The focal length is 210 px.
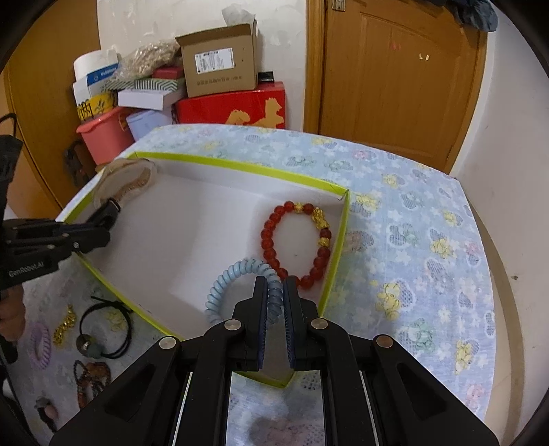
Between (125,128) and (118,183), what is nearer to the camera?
(118,183)

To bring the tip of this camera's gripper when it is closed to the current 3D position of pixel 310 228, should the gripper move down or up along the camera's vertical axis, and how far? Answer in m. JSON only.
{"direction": "up", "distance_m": 0.038}

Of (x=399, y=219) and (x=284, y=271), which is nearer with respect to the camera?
(x=284, y=271)

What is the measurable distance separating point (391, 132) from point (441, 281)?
36.44 inches

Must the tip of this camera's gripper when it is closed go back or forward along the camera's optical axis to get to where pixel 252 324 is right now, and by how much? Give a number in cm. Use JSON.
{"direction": "back", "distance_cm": 5.1}

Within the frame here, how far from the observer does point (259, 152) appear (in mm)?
265

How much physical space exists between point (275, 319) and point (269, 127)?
0.731 meters

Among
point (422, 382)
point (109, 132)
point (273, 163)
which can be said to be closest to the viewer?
point (422, 382)

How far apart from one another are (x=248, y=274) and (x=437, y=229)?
19.9cm

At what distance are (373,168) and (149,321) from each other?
0.279 meters

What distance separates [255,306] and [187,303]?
0.244ft

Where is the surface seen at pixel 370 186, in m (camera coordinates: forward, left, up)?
(0.219, -0.110, 0.050)

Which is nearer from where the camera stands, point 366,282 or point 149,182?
point 366,282

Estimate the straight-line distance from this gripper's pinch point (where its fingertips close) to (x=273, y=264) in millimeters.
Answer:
26

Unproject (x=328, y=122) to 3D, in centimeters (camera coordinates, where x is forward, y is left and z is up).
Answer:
(80.1, -23.4, 46.1)

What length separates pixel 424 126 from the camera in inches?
29.18

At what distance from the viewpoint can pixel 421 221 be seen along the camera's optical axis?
18.4 centimetres

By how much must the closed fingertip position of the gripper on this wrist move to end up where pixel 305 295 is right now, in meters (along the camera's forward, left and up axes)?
(0.010, -0.021, -0.009)

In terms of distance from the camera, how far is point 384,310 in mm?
130

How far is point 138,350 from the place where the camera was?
112 mm

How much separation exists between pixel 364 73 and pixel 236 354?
934 mm

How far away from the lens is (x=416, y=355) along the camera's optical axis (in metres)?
0.105

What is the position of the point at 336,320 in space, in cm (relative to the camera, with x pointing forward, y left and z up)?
(12.9, -4.3, -6.1)

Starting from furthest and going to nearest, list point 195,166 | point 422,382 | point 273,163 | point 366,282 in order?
point 273,163
point 195,166
point 366,282
point 422,382

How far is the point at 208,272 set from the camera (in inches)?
6.07

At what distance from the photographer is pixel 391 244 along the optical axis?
16.8 cm

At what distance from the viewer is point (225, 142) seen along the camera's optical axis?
0.290m
